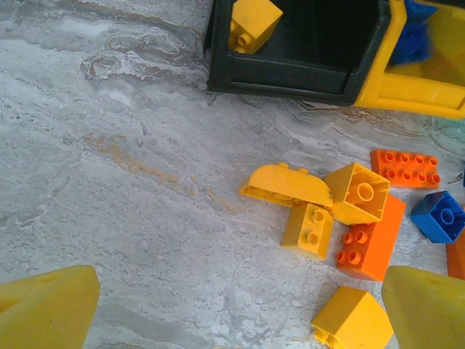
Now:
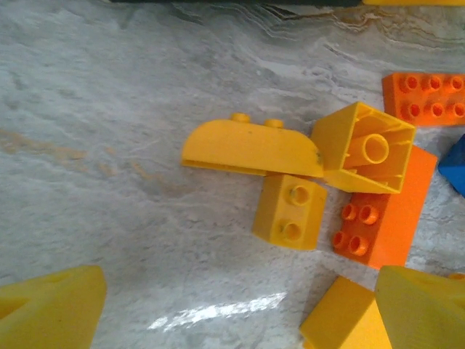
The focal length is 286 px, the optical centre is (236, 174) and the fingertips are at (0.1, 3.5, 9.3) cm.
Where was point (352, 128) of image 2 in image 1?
[351, 178]
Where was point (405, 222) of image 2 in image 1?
[385, 243]
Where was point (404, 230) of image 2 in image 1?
[385, 249]
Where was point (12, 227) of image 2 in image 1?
[127, 221]
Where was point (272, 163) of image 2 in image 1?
[302, 194]
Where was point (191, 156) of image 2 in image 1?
[254, 184]
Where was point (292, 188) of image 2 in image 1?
[313, 211]
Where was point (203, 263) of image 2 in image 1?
[247, 263]
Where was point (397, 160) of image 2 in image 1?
[378, 200]
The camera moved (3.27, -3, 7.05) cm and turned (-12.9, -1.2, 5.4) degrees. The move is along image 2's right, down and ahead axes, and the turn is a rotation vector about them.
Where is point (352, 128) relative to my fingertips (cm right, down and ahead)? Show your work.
In image 1: (351, 178)
Lens distortion: small
Without the rotation = (351, 178) rotated by (12.9, 1.2, -5.4) degrees = (358, 101)
Parallax in y = 101 − 128 = -27 px
Pixels from centre = 101 − 174 = -73 px
Depth = (focal length × move down − pixels from centre × move ahead) ÷ parallax = (286 × (-3) − (-73) × 7.05) ÷ (-27) = (-858 − (-514.65)) ÷ (-27) = -343.35 ÷ (-27) = 12.7 cm
Right of the camera = (x − centre x) × depth ÷ focal length = (352 − 236) × 12.7 ÷ 286 = 5.2 cm
Down from the camera = (y − centre y) × depth ÷ focal length = (128 − 174) × 12.7 ÷ 286 = -2.0 cm
Offset = (right, down, depth) − fingertips = (5.2, -2.0, 12.7) − (0.1, 3.5, 9.3) = (5.1, -5.5, 3.4) cm
Between the fingers? no
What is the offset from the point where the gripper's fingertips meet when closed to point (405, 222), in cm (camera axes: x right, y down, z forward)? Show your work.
In image 1: (385, 243)
Lens distortion: small
Without the rotation = (385, 243) rotated by (12.9, 1.2, -5.4) degrees = (392, 163)
Parallax in y = 163 − 222 = -59 px
Pixels from centre = 163 − 174 = -11 px
Depth = (focal length × move down − pixels from centre × move ahead) ÷ parallax = (286 × (-3) − (-11) × 7.05) ÷ (-59) = (-858 − (-77.55)) ÷ (-59) = -780.45 ÷ (-59) = 13.2 cm
Right of the camera = (x − centre x) × depth ÷ focal length = (405 − 236) × 13.2 ÷ 286 = 7.8 cm
Down from the camera = (y − centre y) × depth ÷ focal length = (222 − 174) × 13.2 ÷ 286 = 2.2 cm
Offset = (right, down, depth) − fingertips = (7.8, 2.2, 13.2) − (0.1, 3.5, 9.3) = (7.7, -1.3, 3.9) cm
Between the fingers? no
